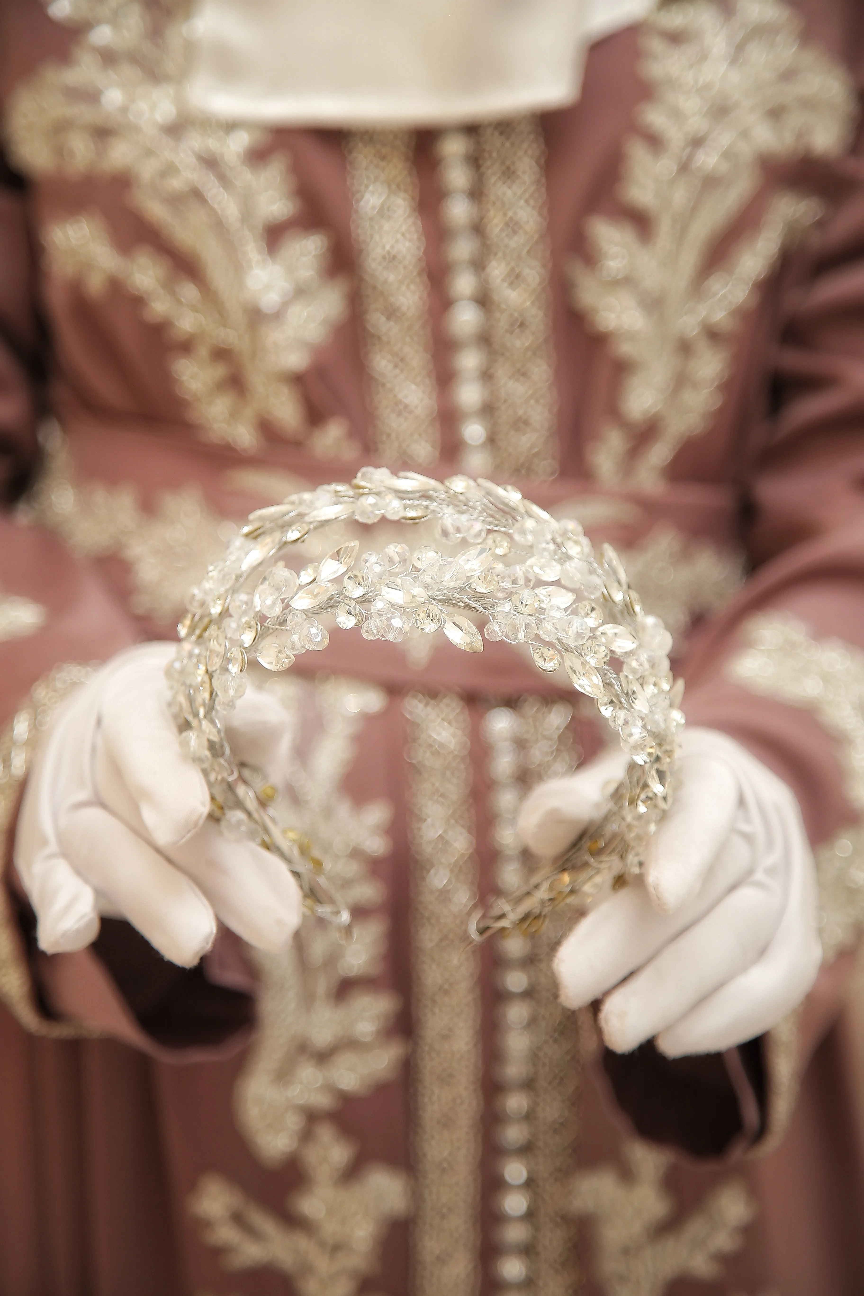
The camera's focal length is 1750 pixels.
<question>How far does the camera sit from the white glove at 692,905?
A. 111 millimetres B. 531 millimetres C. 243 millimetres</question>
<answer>B</answer>
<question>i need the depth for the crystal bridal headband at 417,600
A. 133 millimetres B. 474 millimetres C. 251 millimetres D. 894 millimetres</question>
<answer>B</answer>
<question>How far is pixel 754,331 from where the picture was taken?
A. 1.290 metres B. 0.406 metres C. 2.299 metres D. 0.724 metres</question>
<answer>D</answer>
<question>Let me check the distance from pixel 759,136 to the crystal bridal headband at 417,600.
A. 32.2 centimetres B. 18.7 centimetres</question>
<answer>A</answer>
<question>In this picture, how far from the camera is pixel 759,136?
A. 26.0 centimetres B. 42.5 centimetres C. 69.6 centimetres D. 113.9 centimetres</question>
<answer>C</answer>
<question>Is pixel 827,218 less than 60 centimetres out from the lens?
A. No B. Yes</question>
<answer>A</answer>
